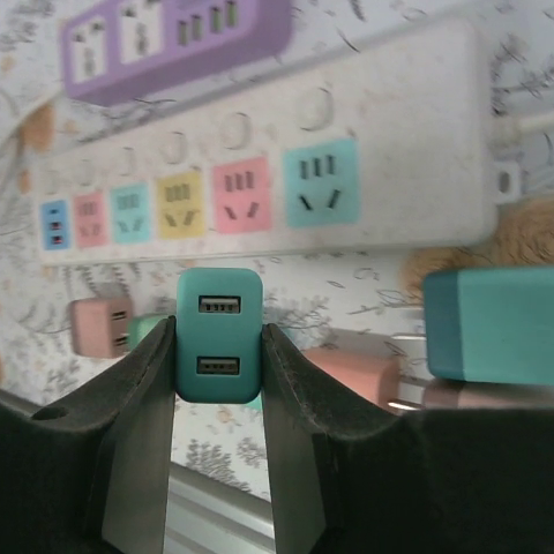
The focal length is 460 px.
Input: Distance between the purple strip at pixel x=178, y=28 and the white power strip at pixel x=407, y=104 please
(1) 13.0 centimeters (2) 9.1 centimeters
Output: 1
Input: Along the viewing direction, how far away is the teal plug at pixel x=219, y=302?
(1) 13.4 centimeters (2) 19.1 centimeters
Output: 1
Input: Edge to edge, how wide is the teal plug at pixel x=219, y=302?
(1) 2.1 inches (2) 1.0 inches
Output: 2
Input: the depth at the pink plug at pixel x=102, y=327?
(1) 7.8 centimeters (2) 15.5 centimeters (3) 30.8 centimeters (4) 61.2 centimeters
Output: 3
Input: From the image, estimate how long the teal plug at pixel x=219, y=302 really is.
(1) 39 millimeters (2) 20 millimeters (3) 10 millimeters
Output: 1
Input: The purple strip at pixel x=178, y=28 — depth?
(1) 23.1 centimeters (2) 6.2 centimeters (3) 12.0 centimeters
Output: 1
